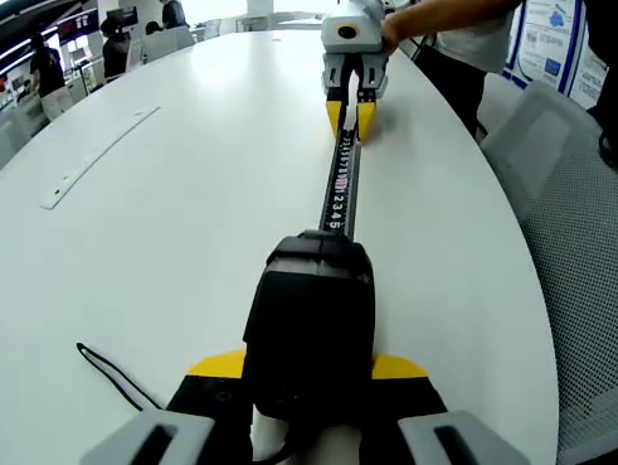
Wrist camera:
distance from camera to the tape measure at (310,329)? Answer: 0.082 meters
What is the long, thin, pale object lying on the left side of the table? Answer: A white ruler or flat strip
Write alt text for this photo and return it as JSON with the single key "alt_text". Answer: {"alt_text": "Two grippers with yellow-tipped fingers stretching a black tape measure across a white table in an office"}
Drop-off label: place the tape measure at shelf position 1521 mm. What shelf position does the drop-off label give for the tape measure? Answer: The label gives a shelf position of 1521 mm.
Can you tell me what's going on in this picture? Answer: One gripper holds a black tape measure while another, steadied by a person's hand, grips the end of its extended tape above a white table in an office.
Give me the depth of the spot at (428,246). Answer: 0.206 meters
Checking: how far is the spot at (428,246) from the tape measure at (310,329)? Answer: 0.160 meters
